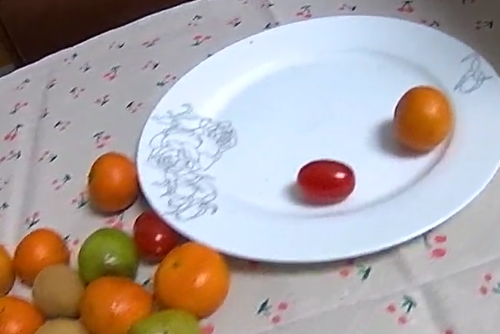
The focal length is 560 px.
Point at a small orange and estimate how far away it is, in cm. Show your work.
Location: (192, 279)
Edges: (157, 267), (228, 290)
Size in the image = sqrt((228 - 157)**2 + (290 - 267)**2) = 75 px
True size ~ 3.2 cm
Distance = focal length * true size / size in the image = 560 * 3.2 / 75 = 23.9 cm
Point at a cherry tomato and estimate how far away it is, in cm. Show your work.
Location: (327, 182)
Edges: (296, 182), (355, 182)
Size in the image = 355 - 296 = 59 px
True size ~ 2.7 cm
Distance = focal length * true size / size in the image = 560 * 2.7 / 59 = 25.6 cm
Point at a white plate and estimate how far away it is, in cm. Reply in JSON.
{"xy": [284, 97], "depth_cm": 32.8}
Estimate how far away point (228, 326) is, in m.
0.23
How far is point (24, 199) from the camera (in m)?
0.34
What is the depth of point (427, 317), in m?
0.21
